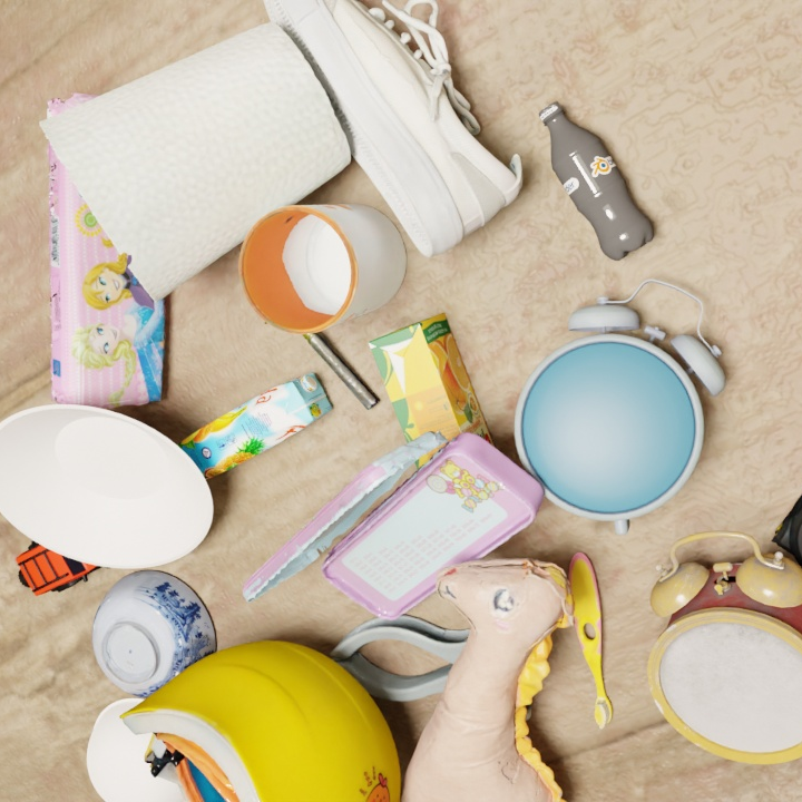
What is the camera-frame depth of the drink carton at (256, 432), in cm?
78.0
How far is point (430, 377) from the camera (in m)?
0.703
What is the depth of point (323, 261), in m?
0.659
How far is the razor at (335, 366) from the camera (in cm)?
75.7
